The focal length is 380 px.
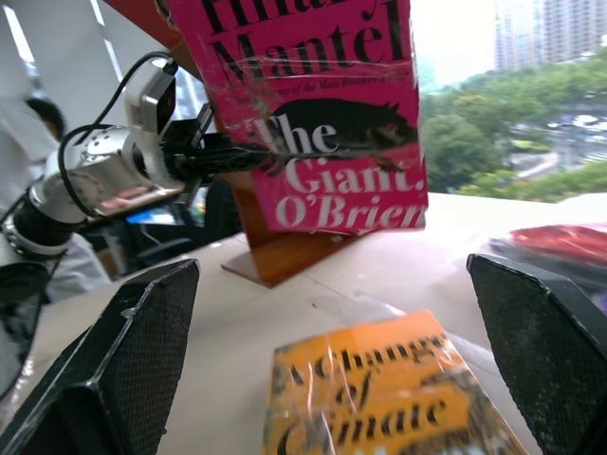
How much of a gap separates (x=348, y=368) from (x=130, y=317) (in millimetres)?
228

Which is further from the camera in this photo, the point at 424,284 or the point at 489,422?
the point at 424,284

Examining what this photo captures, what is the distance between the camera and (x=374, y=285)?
44.7 cm

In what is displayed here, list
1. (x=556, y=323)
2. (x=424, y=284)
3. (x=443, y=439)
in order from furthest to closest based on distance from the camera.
1. (x=424, y=284)
2. (x=443, y=439)
3. (x=556, y=323)

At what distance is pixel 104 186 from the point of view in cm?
35.2

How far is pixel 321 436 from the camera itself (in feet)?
0.732

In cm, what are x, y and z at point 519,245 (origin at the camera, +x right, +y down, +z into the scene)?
(20.0, 1.6, 33.6)

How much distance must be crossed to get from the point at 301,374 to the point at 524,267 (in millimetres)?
227

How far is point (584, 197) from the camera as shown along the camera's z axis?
15.07 inches

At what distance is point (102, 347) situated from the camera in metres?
0.062

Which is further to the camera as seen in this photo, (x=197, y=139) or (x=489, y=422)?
(x=197, y=139)

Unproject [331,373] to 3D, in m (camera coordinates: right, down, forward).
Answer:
(0.024, 0.105, 0.269)

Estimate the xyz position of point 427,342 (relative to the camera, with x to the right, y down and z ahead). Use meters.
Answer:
(0.093, 0.084, 0.270)

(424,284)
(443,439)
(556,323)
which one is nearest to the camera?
(556,323)

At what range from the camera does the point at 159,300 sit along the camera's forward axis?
0.075m

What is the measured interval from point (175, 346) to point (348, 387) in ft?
0.647

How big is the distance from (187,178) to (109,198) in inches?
3.60

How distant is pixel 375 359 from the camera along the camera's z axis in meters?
0.268

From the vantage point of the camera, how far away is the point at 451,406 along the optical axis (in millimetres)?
215

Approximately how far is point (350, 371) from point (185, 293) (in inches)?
8.16

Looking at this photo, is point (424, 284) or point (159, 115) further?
point (424, 284)

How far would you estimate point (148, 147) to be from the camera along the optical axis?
303 millimetres
